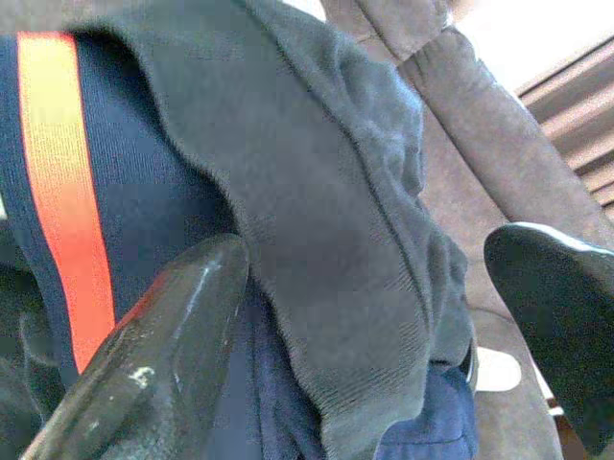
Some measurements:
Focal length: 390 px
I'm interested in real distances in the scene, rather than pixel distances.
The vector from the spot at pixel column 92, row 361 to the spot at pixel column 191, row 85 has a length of 76 millimeters.
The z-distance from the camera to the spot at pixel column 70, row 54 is 98 millimeters.
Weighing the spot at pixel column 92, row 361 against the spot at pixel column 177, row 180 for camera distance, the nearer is the spot at pixel column 92, row 361.
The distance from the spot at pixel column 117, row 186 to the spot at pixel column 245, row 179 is 32 millimeters.
